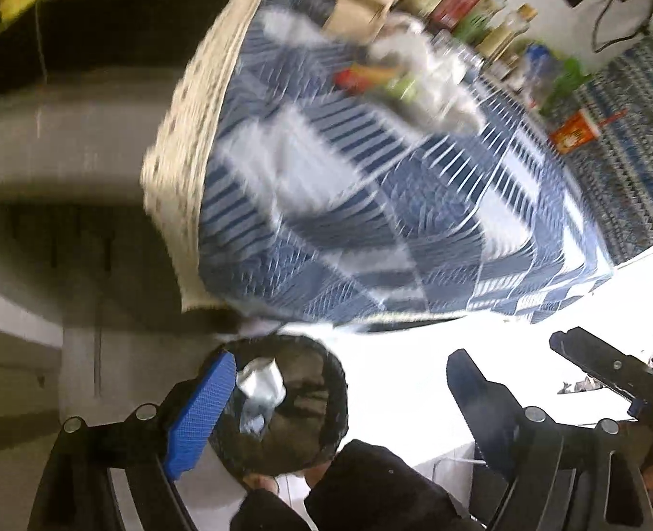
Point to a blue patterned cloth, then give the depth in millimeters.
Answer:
(366, 203), 188 millimeters

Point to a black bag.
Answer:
(303, 414)

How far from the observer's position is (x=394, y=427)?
1.02 metres

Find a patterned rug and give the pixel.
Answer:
(652, 145)

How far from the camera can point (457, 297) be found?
41.1 cm

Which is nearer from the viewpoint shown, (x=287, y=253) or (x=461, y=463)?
(x=287, y=253)

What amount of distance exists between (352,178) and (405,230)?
0.187 feet

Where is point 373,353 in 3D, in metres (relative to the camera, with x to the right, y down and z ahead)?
(0.179, 0.338, 1.087)

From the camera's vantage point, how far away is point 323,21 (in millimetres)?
273

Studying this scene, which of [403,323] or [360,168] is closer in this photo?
[360,168]

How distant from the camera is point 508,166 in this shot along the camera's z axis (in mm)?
313

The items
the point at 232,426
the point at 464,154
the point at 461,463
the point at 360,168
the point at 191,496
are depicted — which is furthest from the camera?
the point at 461,463

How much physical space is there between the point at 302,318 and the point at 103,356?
2.617 ft

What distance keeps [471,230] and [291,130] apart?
162 millimetres

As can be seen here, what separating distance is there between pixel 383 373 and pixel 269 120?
1.07 meters

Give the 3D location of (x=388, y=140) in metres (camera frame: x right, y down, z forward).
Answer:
(0.049, -0.101, 0.220)

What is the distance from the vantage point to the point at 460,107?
21.5 cm

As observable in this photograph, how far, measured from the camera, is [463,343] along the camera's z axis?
1.23 meters

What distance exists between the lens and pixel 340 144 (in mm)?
194

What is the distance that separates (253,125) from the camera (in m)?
0.17
